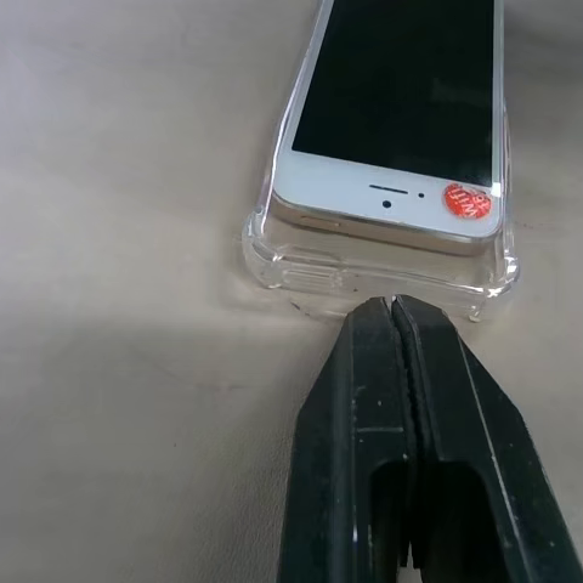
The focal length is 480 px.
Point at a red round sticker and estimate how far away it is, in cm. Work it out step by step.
Position in the image: (465, 201)
Opposite edges: (444, 196), (489, 208)
Span in the image = sqrt((489 - 444)^2 + (208 - 196)^2) = 47 px
Physical span ≈ 1.1 cm
Distance = focal length * physical span / span in the image = 480 * 1.1 / 47 = 11.2 cm
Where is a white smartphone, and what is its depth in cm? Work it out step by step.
Position in the image: (390, 154)
Opposite edges: (285, 120), (504, 127)
Span in the image = sqrt((504 - 285)^2 + (127 - 120)^2) = 219 px
Physical span ≈ 5.4 cm
Distance = focal length * physical span / span in the image = 480 * 5.4 / 219 = 11.8 cm
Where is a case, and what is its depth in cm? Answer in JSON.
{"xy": [330, 272], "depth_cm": 10.6}
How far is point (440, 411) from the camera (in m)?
0.06
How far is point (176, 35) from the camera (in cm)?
14.1
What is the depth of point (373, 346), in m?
0.07
